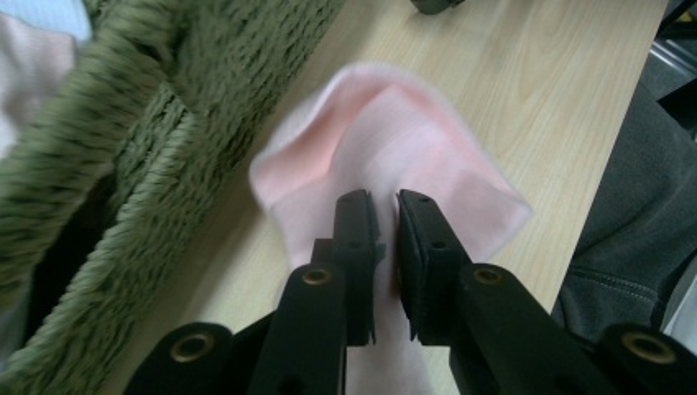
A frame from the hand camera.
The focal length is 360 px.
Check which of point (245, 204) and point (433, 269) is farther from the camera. point (245, 204)
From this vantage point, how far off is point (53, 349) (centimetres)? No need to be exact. 10
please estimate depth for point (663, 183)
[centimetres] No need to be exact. 31
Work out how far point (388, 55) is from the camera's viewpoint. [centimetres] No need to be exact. 20
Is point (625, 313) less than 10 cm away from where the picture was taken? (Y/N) N.
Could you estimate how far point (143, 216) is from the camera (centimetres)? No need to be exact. 11
